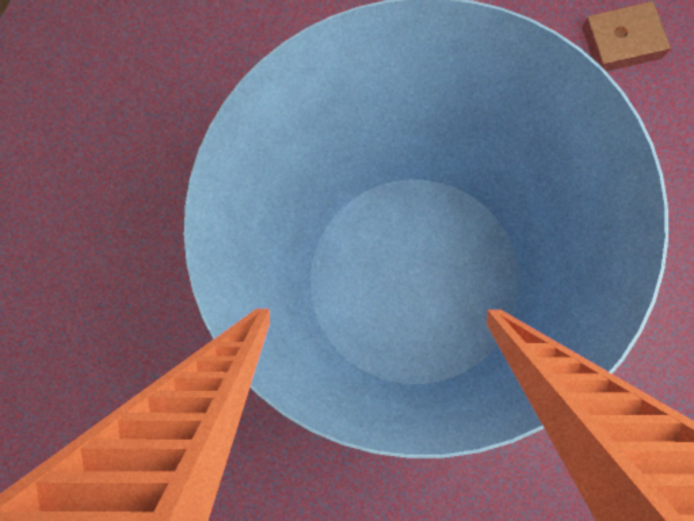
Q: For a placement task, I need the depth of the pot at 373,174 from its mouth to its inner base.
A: Roughly 21.2 centimetres
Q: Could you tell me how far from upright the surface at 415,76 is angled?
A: Roughly 8°
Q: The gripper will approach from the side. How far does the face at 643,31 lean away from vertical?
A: Roughly 90°
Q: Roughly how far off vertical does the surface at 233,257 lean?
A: Roughly 8°
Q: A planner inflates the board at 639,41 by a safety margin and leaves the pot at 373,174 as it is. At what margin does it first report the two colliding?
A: Roughly 16.8 centimetres
